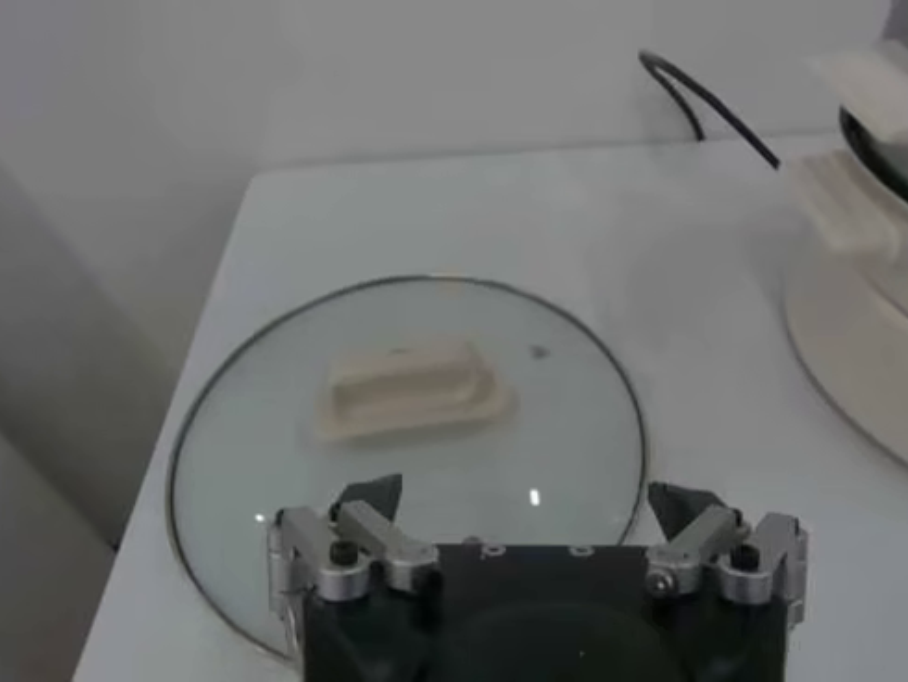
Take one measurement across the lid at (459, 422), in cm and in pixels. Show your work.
Physical size ≈ 27.7 cm
Edge pixels: (169, 517), (622, 370)
Apparent size = √((622 − 169)² + (517 − 370)²) = 476 px
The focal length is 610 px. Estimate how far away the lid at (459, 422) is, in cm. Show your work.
Distance from the camera = focal length × physical size / apparent size = 610 × 27.7 / 476 = 35.5 cm
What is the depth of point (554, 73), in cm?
56.0
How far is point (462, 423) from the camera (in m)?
0.36
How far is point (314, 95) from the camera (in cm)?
54.8
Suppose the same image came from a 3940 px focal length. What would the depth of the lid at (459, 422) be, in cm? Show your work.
Distance from the camera = focal length × physical size / apparent size = 3940 × 27.7 / 476 = 229.3 cm
